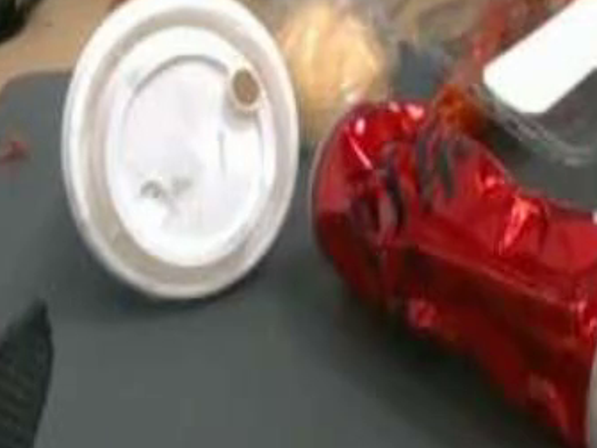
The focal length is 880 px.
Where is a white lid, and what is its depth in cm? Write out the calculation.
Location: (182, 111)
Edges: (63, 141), (296, 141)
Apparent size = 296 − 63 = 233 px
Actual size ≈ 8.7 cm
Depth = focal length × actual size ÷ apparent size = 880 × 8.7 ÷ 233 = 32.9 cm
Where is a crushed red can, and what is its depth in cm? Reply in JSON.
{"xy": [574, 304], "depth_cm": 23.7}
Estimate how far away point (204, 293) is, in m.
0.34
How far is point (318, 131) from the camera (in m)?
0.44
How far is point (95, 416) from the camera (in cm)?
29.3
